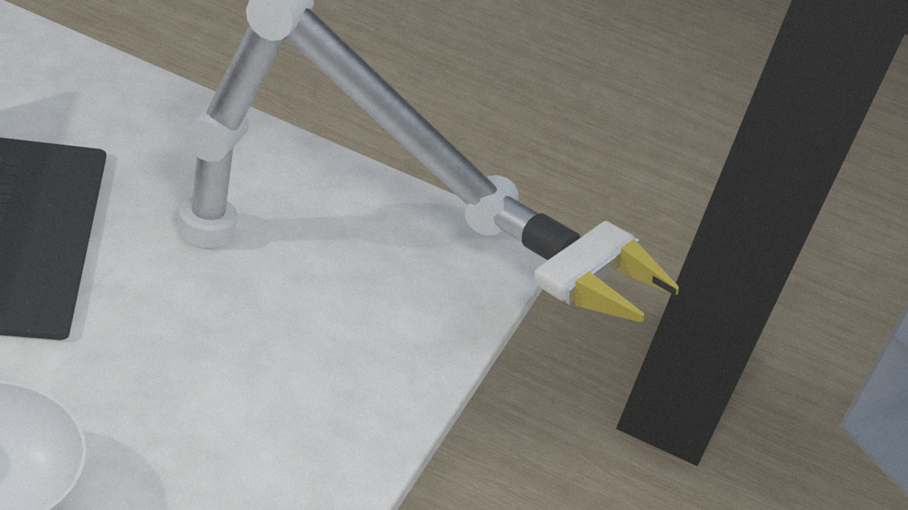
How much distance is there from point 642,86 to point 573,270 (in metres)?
2.148

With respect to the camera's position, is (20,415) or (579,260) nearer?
(20,415)

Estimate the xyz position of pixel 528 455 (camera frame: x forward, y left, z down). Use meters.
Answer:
(2.290, -0.136, 0.364)

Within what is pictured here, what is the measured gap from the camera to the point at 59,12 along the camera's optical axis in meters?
3.153

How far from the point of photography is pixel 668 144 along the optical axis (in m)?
3.264

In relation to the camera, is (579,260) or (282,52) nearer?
(579,260)

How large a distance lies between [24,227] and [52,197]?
2.59 inches

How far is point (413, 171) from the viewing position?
2926mm

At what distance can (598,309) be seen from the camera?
1.411 metres

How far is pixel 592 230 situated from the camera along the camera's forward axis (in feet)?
4.849

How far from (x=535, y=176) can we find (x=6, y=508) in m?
1.999

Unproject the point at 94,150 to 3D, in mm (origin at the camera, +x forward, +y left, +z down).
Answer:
(1600, 456, -133)

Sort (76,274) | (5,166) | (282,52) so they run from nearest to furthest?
(76,274) → (5,166) → (282,52)

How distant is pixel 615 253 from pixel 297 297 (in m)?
0.374

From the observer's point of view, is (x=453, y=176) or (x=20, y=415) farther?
(x=453, y=176)

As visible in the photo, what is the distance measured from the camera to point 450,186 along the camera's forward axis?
1.502m

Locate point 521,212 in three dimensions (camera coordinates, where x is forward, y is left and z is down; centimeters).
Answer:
(150.1, -8.1, -5.0)

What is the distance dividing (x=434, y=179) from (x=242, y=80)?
1.555 metres

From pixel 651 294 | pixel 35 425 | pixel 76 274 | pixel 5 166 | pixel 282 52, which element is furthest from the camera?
pixel 282 52

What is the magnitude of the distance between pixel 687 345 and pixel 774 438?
379mm

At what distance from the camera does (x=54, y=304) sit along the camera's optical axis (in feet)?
4.489

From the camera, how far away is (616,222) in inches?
115.60

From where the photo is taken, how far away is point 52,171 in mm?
1549
